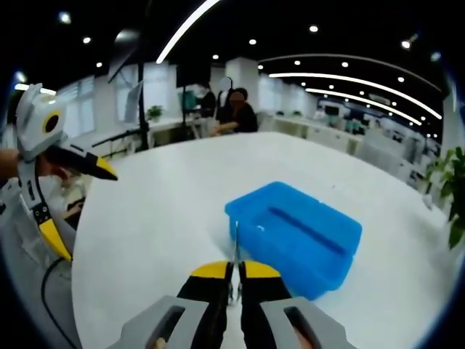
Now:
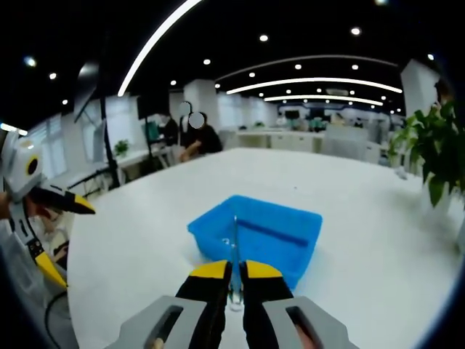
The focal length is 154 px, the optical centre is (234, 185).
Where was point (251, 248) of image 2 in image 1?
[286, 243]
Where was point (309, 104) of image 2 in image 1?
[350, 104]
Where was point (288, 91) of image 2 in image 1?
[331, 86]
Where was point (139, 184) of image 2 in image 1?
[168, 151]
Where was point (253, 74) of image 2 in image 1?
[298, 62]
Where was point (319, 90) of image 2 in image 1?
[362, 93]
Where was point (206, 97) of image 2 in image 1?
[248, 77]
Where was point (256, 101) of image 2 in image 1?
[297, 89]
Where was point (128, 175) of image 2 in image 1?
[158, 140]
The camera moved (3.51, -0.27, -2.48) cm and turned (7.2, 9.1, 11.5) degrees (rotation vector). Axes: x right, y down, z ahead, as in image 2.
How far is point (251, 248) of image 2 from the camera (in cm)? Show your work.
Match in image 1: (286, 243)
Lens distortion: too large to triangulate
Depth by eye ≈ 23.3 cm
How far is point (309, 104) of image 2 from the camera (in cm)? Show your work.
Match in image 1: (350, 104)
Lens distortion: too large to triangulate
Depth by eye ≈ 383.6 cm
